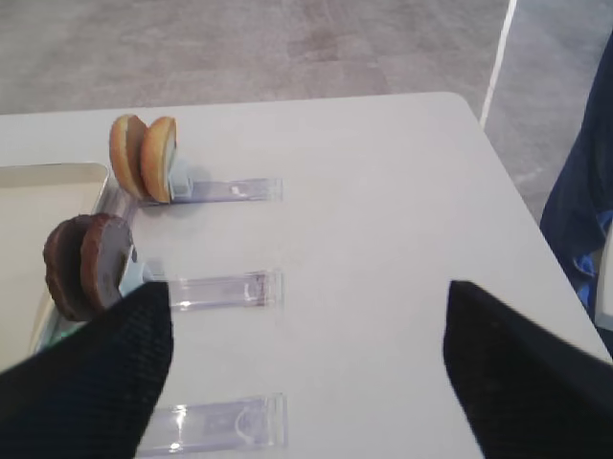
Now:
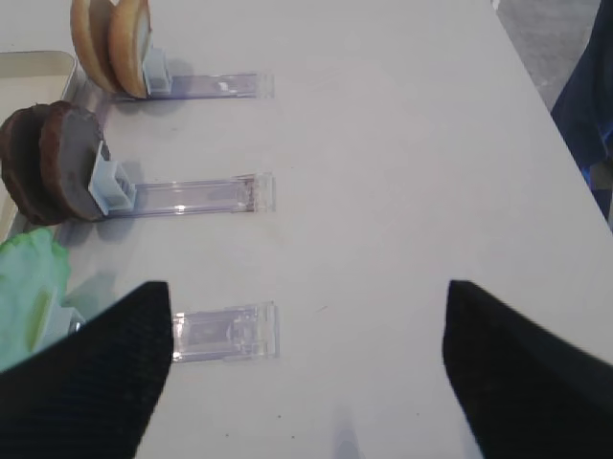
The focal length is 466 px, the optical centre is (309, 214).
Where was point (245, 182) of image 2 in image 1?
[257, 277]
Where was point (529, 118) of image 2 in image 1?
[511, 216]
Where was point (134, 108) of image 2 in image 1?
[158, 211]
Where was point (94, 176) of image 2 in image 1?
[124, 277]
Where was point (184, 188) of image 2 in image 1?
[201, 284]
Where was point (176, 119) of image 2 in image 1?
[196, 220]
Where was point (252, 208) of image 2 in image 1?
[262, 303]
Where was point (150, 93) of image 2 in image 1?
[173, 198]
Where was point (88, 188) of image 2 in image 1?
[118, 288]
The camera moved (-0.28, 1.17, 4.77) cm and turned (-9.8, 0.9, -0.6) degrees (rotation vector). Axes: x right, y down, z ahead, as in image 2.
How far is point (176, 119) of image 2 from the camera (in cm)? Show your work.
Same point in image 1: (196, 220)
Lens distortion: small
Without the rotation = (196, 220) rotated by (9.8, -0.9, 0.6) degrees = (187, 138)
Disparity in y = 138 - 119 = 19 px
Pixels from centre = 138 - 214 = -76 px
Depth = (focal length · move down - pixels from centre · move ahead) / disparity = (466 · 1.17 - (-76) · 4.77) / 19 = (545.22 - (-362.52)) / 19 = 907.74 / 19 = 47.8 cm
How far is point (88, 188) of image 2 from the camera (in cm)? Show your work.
Same point in image 1: (118, 288)
Lens distortion: small
Without the rotation = (118, 288) rotated by (9.8, -0.9, 0.6) degrees = (111, 206)
Disparity in x = 111 - 88 = 23 px
Pixels from centre = 111 - 309 = -198 px
Depth = (focal length · move right - pixels from centre · move ahead) / disparity = (466 · (-0.28) - (-198) · 4.77) / 23 = (-130.48 - (-944.46)) / 23 = 813.98 / 23 = 35.4 cm
